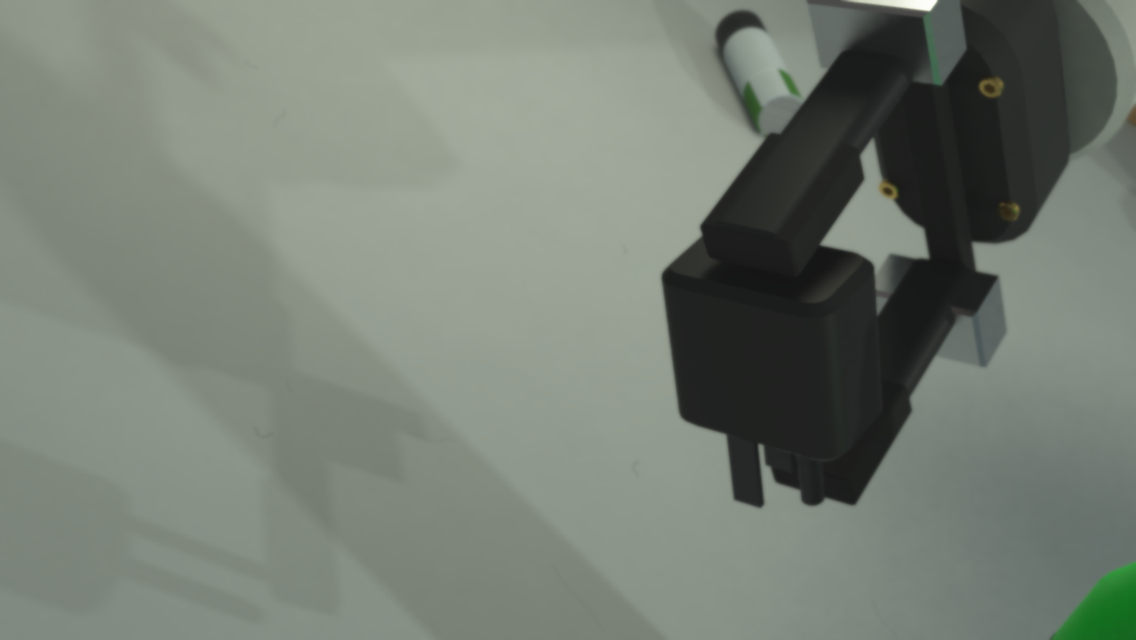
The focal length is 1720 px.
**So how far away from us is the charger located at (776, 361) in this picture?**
313 mm

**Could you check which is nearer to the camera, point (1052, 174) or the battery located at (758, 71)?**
point (1052, 174)

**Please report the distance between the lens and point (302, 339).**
448 mm

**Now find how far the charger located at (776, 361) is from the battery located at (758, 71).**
389 mm

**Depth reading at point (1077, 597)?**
510 mm

